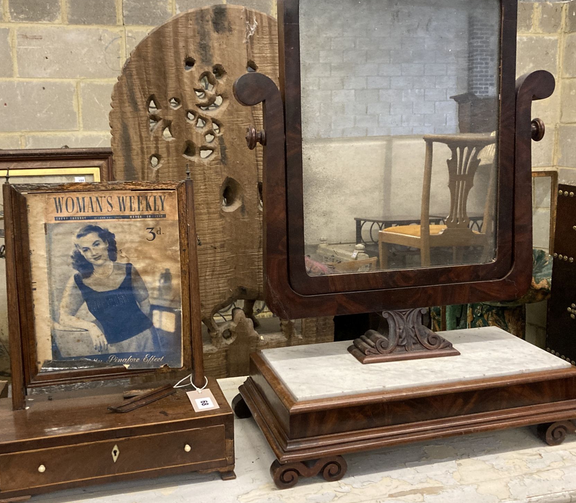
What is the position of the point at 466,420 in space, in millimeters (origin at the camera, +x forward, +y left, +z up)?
(1193, -333, -315)

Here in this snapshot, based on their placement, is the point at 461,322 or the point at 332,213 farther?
the point at 461,322

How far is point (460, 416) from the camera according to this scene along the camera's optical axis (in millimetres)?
1197

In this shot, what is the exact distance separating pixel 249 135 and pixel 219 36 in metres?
0.47

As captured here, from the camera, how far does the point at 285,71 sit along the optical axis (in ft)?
3.79

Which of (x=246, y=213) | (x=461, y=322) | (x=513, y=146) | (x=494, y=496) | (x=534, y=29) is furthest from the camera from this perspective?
(x=534, y=29)

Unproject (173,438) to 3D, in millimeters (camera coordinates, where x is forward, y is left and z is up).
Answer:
(1091, 196, -318)

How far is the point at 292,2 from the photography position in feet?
3.73

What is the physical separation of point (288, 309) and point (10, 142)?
1.63 meters

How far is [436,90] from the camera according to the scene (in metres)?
1.24

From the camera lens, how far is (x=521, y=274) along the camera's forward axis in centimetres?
134

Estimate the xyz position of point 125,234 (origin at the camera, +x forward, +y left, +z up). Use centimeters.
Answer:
(118, 30, 3)

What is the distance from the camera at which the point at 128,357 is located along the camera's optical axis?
1188mm

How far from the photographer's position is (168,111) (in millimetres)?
1520

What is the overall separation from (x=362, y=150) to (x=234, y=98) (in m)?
0.47

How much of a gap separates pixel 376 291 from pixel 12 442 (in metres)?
0.70

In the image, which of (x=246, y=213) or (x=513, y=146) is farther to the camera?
(x=246, y=213)

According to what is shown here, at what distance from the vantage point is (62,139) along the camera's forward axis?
2418mm

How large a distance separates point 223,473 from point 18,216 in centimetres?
58

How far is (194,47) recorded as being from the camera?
4.92 ft

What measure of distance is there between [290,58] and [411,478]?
2.59 ft

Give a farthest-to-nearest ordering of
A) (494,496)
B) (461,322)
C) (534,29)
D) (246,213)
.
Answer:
(534,29), (461,322), (246,213), (494,496)

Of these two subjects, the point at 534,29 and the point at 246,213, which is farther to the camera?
the point at 534,29
